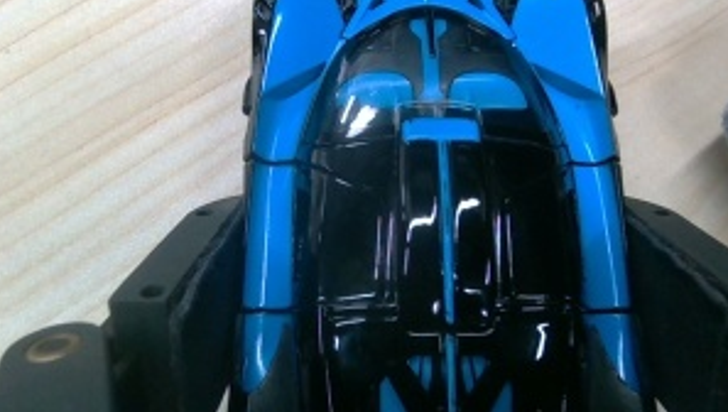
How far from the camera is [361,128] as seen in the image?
0.269 feet

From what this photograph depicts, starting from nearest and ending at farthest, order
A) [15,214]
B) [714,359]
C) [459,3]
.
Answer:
[714,359]
[459,3]
[15,214]

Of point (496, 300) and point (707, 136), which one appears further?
point (707, 136)

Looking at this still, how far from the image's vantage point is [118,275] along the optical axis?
11.0 cm

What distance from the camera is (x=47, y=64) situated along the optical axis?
4.94 inches

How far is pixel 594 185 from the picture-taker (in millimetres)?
80

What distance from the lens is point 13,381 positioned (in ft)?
0.19

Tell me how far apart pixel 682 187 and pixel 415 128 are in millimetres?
71

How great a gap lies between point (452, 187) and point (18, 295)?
0.09 meters

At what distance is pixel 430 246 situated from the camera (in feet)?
0.24

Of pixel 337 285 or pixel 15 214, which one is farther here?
pixel 15 214

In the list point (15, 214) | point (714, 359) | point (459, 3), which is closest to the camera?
point (714, 359)

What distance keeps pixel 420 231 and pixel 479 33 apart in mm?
35

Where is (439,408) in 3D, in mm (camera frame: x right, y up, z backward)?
(10, -27, -70)

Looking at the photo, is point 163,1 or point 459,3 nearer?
point 459,3

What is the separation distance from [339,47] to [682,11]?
9.6cm

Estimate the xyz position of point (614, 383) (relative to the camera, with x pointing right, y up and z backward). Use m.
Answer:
(0.034, -0.024, -0.071)

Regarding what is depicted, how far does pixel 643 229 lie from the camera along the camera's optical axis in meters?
0.08

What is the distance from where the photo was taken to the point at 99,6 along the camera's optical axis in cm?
13.0

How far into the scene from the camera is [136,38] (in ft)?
0.42

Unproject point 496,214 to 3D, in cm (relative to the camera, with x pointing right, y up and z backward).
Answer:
(1.9, -0.1, -7.7)

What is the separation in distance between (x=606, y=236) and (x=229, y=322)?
2.26 inches
